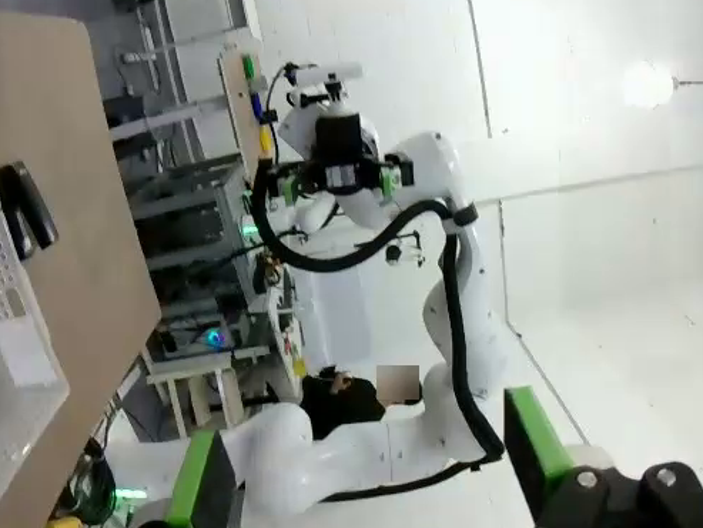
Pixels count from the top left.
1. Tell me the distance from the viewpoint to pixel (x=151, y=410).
It's 104.1 in away.
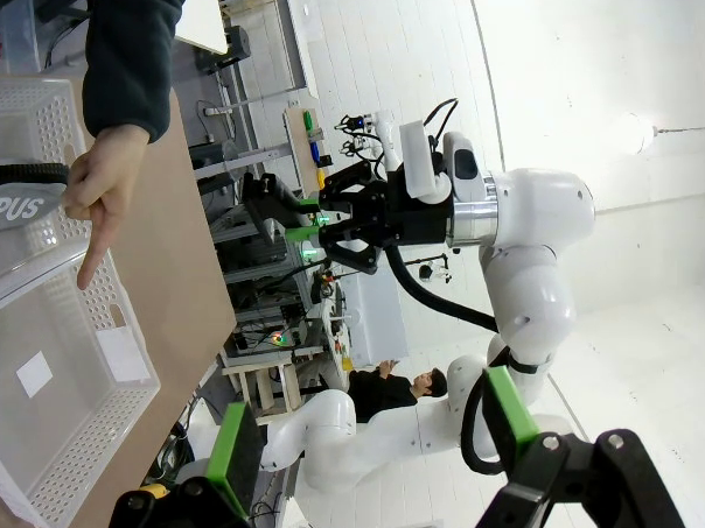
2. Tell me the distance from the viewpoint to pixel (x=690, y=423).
It's 90.4 in away.
